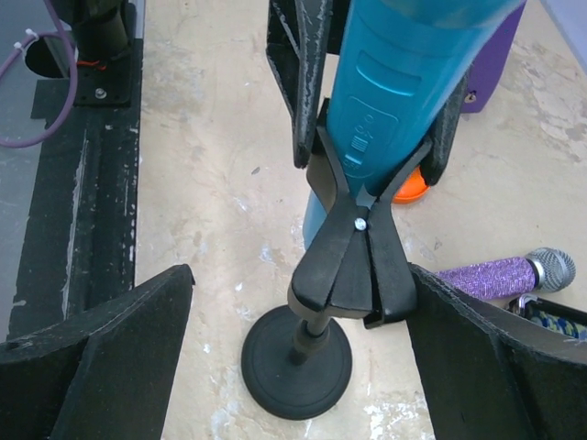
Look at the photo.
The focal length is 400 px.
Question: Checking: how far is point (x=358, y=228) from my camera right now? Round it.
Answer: 13 centimetres

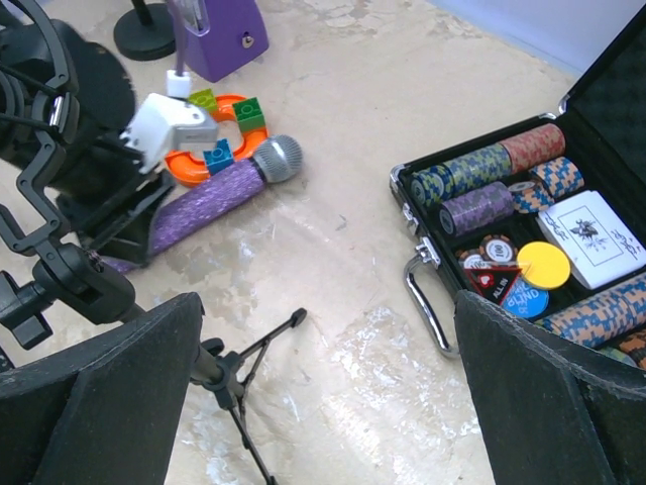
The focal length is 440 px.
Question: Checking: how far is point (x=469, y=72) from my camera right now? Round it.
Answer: 58 centimetres

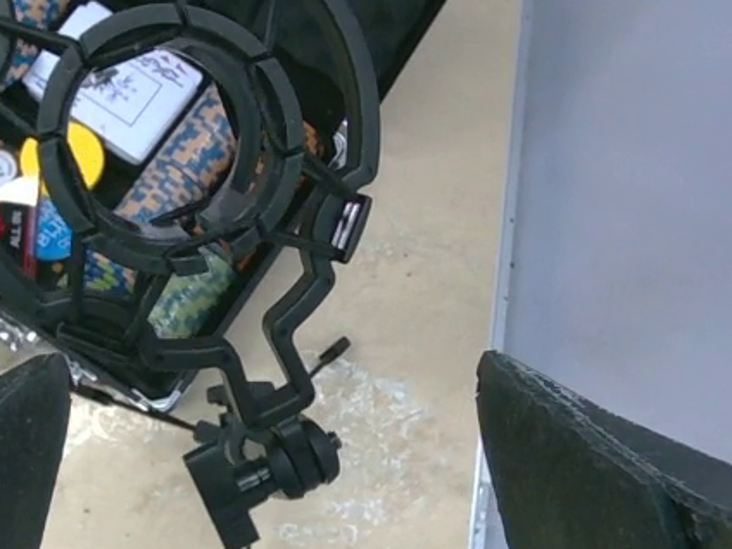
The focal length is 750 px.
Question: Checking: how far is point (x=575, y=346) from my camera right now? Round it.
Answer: 47 centimetres

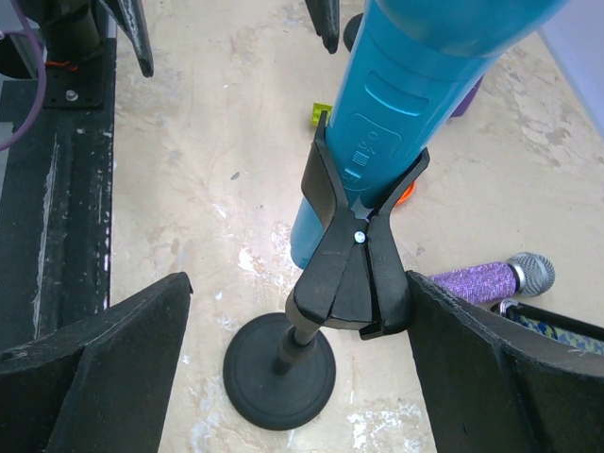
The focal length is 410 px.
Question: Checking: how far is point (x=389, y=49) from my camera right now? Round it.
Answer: 10 centimetres

